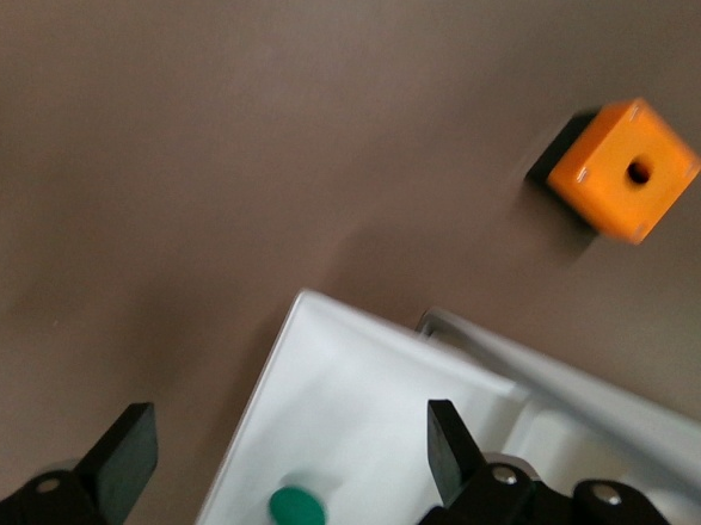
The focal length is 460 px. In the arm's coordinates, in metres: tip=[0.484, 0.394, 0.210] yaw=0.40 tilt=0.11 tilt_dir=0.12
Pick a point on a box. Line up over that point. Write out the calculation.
Box: at (625, 170)
Going straight down, the gripper lands at: (278, 276)
Gap right in the image ≈ 0.253 m
Gap up in the image ≈ 0.082 m
Image right, in the arm's axes = (cos(yaw), sin(yaw)) = (cos(0.40), sin(0.40)) = (0.921, 0.389)
Image up, in the arm's axes = (-sin(yaw), cos(yaw)) = (-0.389, 0.921)
Move = gap right * image right + gap up * image up = 0.253 * (0.921, 0.389) + 0.082 * (-0.389, 0.921) = (0.201, 0.174) m
Target = tip + move = (0.484, 0.394) + (0.201, 0.174) = (0.685, 0.568) m
Length of the move = sqrt(0.201^2 + 0.174^2) = 0.266 m
Lined up before moving (within 0.02 m)? 0.266 >= 0.02, so no
